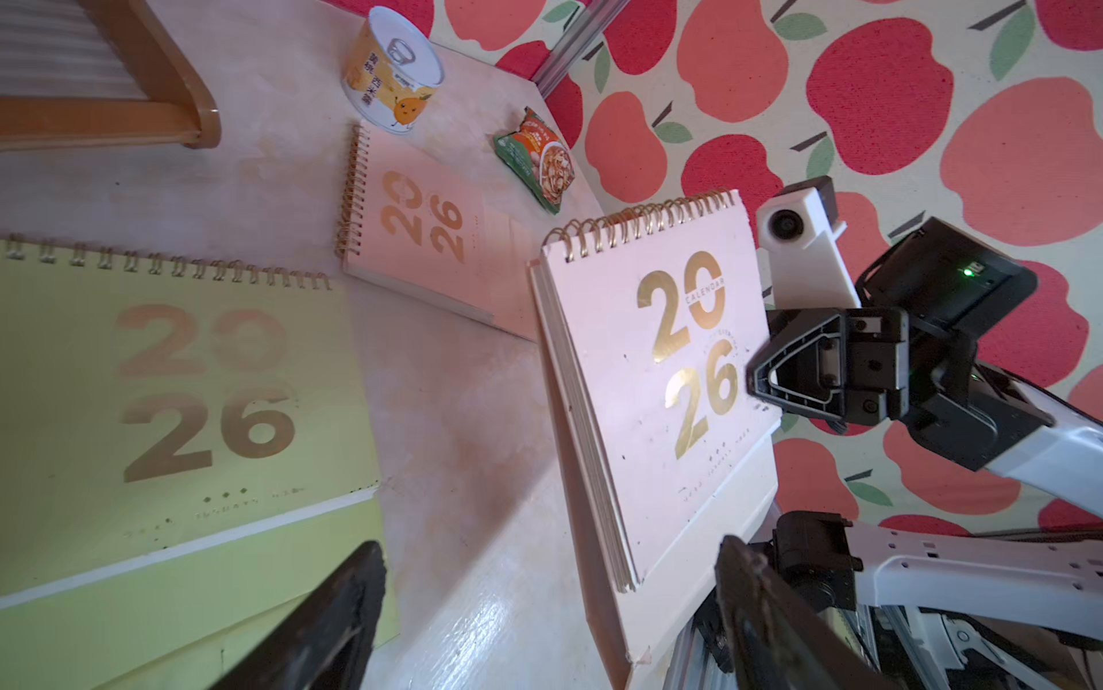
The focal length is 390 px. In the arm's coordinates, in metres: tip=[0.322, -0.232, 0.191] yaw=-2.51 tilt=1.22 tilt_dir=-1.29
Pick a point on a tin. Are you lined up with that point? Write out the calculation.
Tin: at (394, 72)
Going straight down, the gripper lands at: (310, 593)
Offset right in the image ≈ -0.064 m (measured in the arm's xy plane; from this camera angle, the point appears right of the landing spot)
Offset up in the image ≈ 0.359 m
Image right, in the arm's axes = (cos(yaw), sin(yaw)) = (cos(-2.51), sin(-2.51)) = (-0.807, -0.590)
Image up, in the arm's axes = (-sin(yaw), cos(yaw)) = (0.590, -0.807)
Move = offset right × image right + offset up × image up = -0.064 × (-0.807, -0.590) + 0.359 × (0.590, -0.807) = (0.263, -0.252) m
New position = tip + move = (0.322, -0.232) + (0.263, -0.252) = (0.585, -0.484) m
Distance to move = √(0.263² + (-0.252)²) = 0.364 m
Lined up (within 0.02 m)? 0.364 ≥ 0.02, so no
